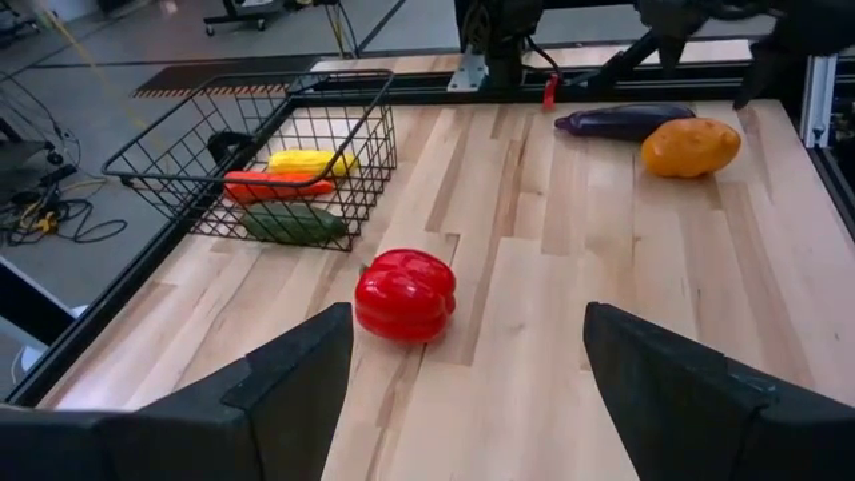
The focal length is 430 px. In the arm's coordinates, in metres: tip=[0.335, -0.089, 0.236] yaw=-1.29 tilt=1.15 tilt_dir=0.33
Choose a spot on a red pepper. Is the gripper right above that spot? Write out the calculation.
Red pepper: at (405, 286)
Spot straight below the gripper: below the picture
Error right in the picture ≈ -0.053 m
Error up in the picture ≈ 0.165 m
Picture right, in the arm's axes = (cos(yaw), sin(yaw)) = (cos(-1.29), sin(-1.29)) = (0.277, -0.961)
Picture up, in the arm's axes = (-sin(yaw), cos(yaw)) = (0.961, 0.277)
Move = error right · picture right + error up · picture up = -0.053 · (0.277, -0.961) + 0.165 · (0.961, 0.277) = (0.144, 0.097) m
Target = tip + move = (0.335, -0.089) + (0.144, 0.097) = (0.479, 0.008) m
Length of the move = √(0.144² + 0.097²) = 0.174 m
Lined up (within 0.02 m)? 0.174 ≥ 0.02, so no
